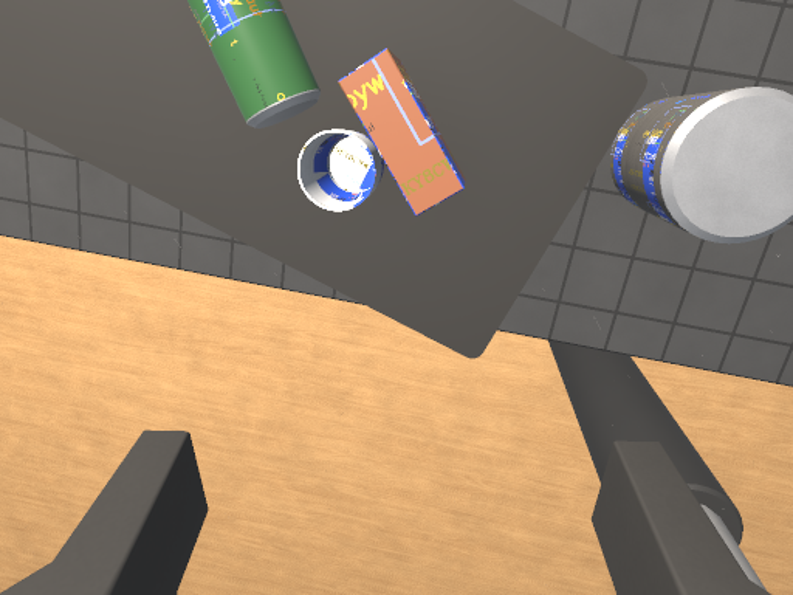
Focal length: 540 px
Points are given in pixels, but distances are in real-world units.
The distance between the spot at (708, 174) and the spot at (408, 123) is 158 millimetres.
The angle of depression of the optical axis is 71°.
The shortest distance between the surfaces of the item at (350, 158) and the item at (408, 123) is 4 millimetres.
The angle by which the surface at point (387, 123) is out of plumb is 90°.
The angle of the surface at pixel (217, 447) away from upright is 90°.
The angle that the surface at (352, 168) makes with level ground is 0°.
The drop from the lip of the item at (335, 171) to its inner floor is 61 millimetres.
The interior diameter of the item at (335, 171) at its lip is 45 millimetres.
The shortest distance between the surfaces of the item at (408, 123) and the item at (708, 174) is 97 millimetres.
